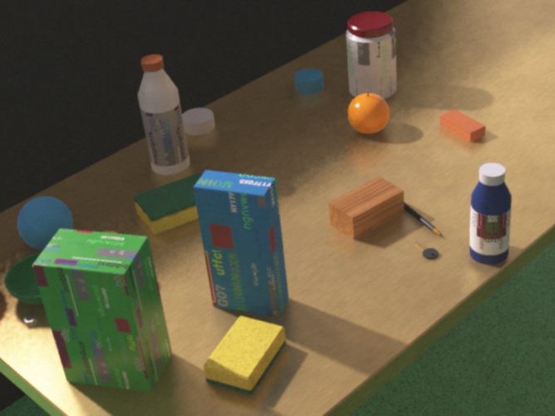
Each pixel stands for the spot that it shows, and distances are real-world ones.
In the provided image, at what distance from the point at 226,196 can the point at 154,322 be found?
0.518ft

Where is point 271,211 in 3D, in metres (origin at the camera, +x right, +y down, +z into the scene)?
(-0.007, 0.004, 1.089)

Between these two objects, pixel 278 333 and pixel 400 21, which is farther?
pixel 400 21

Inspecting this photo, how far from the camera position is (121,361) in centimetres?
106.0

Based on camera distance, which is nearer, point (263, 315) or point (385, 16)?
point (263, 315)

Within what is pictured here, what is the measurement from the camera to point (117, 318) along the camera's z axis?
102.2 cm

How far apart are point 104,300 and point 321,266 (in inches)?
12.73

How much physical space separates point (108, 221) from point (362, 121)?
0.403 meters

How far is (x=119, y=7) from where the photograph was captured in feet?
6.068

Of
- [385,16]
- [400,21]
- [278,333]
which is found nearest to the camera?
[278,333]

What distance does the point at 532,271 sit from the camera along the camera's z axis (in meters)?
2.210

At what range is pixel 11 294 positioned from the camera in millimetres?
1201

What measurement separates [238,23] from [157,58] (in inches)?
29.03

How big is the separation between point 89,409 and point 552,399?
111.6cm

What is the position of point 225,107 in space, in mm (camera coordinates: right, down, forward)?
(-84, -164, 1600)

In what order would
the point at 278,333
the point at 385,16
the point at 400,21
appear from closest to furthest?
the point at 278,333, the point at 385,16, the point at 400,21

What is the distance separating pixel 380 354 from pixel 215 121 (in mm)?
600

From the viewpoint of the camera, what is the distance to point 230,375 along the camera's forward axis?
1056mm

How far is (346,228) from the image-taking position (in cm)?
127.5

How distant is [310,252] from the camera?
1258 millimetres

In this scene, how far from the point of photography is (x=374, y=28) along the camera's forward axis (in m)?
1.501

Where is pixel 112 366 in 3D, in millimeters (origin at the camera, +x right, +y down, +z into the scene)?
(-179, 173, 1069)
